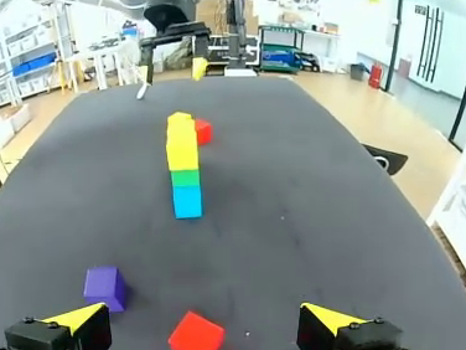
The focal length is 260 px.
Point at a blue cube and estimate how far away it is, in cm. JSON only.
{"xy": [187, 205], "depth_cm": 29.1}
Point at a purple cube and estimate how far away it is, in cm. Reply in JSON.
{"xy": [104, 287], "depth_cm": 20.1}
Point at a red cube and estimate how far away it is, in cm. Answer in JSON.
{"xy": [196, 339], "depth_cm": 17.2}
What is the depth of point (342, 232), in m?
0.278
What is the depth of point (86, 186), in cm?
34.9
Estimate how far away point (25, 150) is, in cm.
216.0
